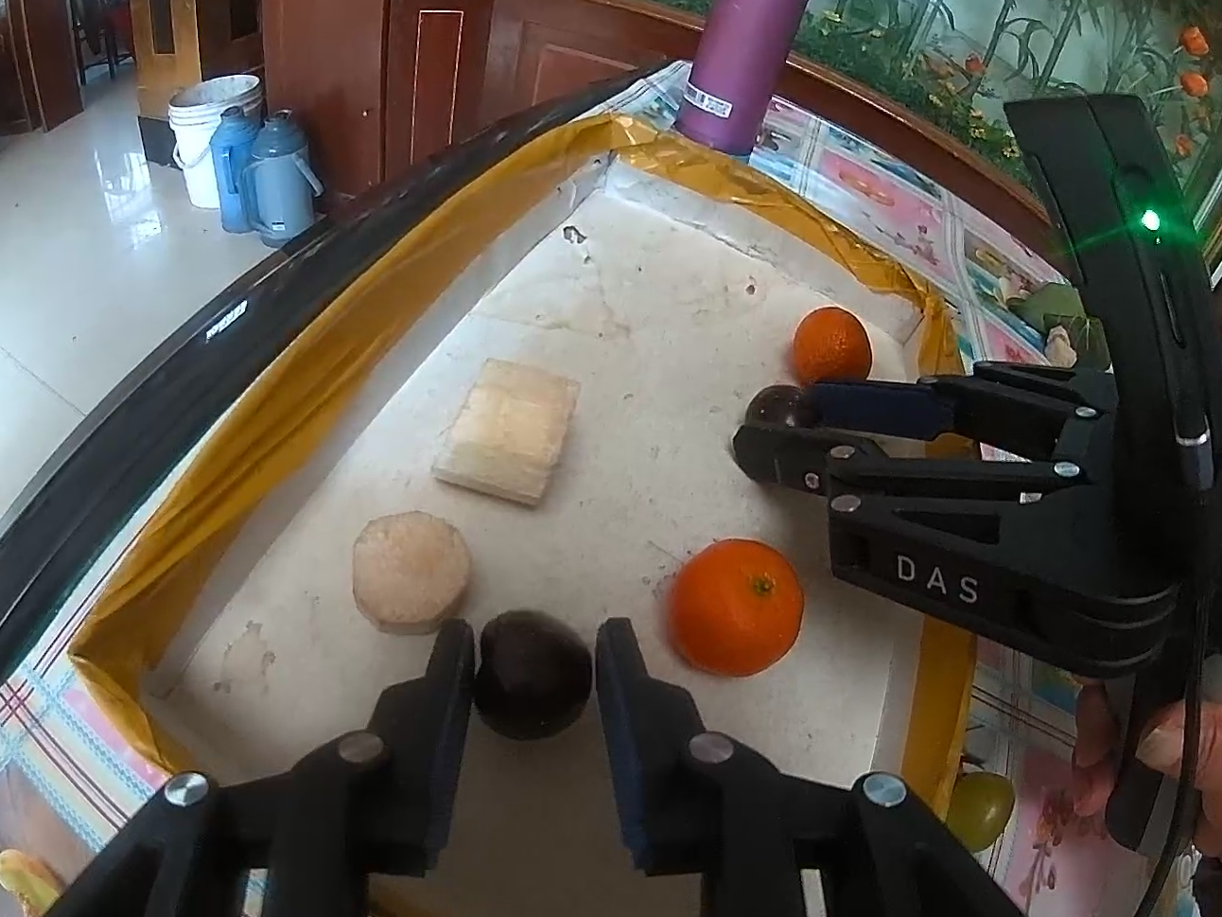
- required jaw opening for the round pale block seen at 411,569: 0.029 m
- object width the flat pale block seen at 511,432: 0.028 m
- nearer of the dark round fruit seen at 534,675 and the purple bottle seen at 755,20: the dark round fruit
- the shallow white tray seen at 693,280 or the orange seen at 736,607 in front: the orange
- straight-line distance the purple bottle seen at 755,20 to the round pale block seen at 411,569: 0.397 m
